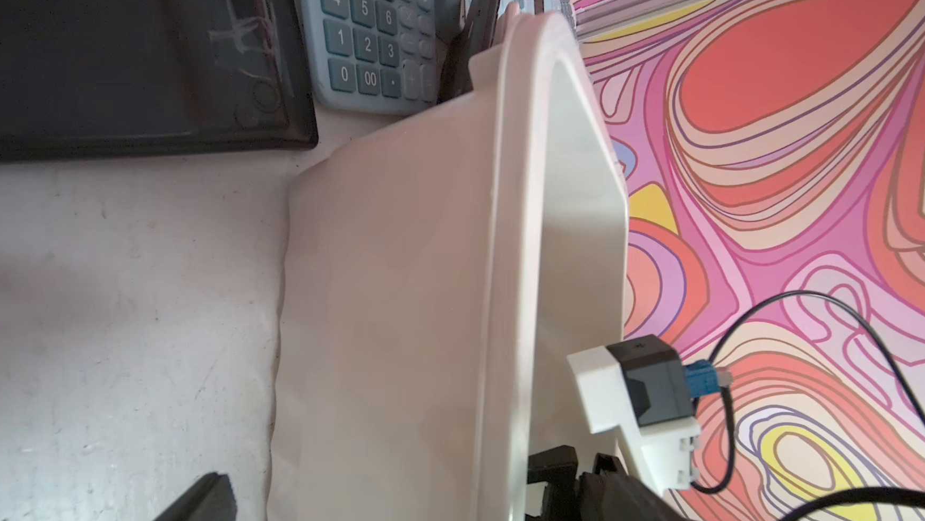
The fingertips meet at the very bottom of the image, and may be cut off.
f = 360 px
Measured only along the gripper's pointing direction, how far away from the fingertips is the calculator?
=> about 194 millimeters
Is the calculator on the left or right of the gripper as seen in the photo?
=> left
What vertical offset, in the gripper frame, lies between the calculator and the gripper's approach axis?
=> up by 128 millimeters
